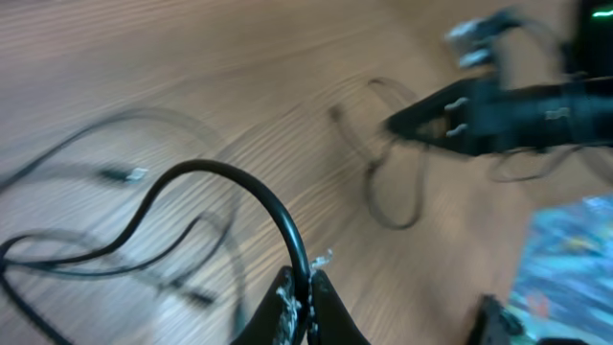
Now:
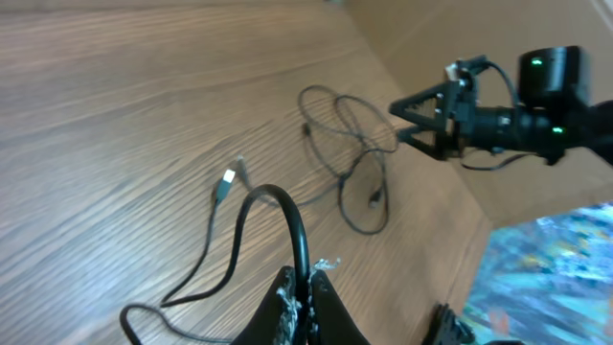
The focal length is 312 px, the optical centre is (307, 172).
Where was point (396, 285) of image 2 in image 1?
[438, 277]
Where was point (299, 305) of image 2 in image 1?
on the gripper
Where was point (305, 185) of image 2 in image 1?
[336, 175]
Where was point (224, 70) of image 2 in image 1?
[245, 51]
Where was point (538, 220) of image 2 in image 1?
[589, 201]
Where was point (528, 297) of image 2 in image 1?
[572, 281]
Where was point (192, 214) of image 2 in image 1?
[222, 212]
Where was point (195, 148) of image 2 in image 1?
[220, 139]
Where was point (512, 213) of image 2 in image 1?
[558, 193]
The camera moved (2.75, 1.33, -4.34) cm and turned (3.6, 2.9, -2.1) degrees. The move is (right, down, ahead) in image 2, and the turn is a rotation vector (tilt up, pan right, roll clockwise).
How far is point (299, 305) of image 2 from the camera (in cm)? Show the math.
Match in image 1: it moves with the camera, so can't triangulate
Estimated depth: about 8.5 cm
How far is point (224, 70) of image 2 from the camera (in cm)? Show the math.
Match in image 1: (245, 51)
Lens distortion: small
Without the rotation = (245, 51) rotated by (-3.6, -2.9, 2.1) degrees = (234, 69)
Shift in x = 234 - 224 = 10 px
Pixels from centre = 234 - 307 = -73 px
Depth = (focal length * move right - pixels from centre * move ahead) / shift = (312 * 2.75 - (-73) * (-4.34)) / 10 = (858 - 316.82) / 10 = 541.18 / 10 = 54.1 cm
